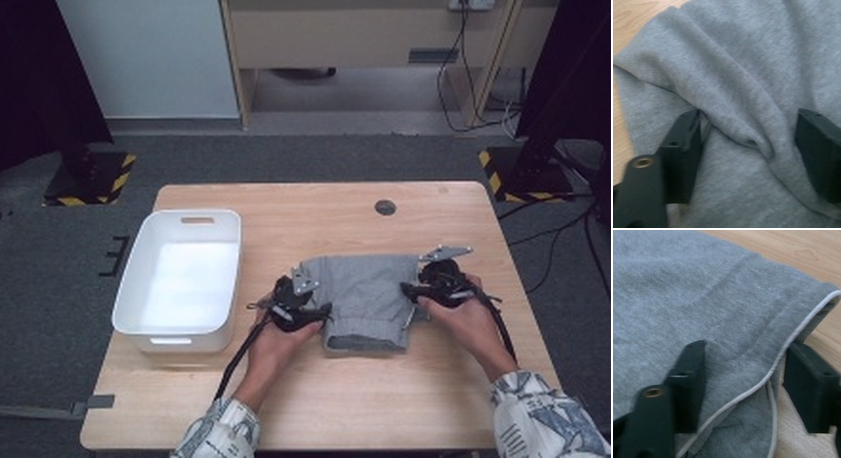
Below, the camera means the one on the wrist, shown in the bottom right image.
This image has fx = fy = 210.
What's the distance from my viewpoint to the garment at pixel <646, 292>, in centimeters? 13.6 centimeters.
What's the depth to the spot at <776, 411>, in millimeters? 101 millimeters.
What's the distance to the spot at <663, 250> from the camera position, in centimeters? 15.3 centimeters.
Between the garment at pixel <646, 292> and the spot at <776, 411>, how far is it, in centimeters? 10.8 centimeters.
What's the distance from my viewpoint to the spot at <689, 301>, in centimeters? 12.6 centimeters.
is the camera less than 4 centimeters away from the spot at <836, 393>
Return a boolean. False
